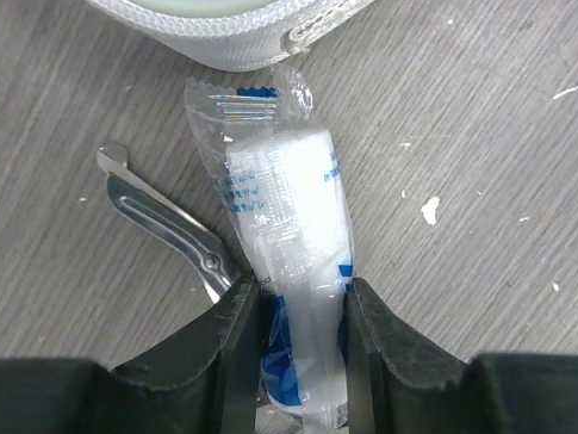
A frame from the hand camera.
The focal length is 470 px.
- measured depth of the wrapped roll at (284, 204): 4.8 inches.
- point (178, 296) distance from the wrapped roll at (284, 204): 3.3 inches.
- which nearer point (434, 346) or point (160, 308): Point (434, 346).
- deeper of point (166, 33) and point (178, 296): Point (178, 296).
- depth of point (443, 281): 7.3 inches.
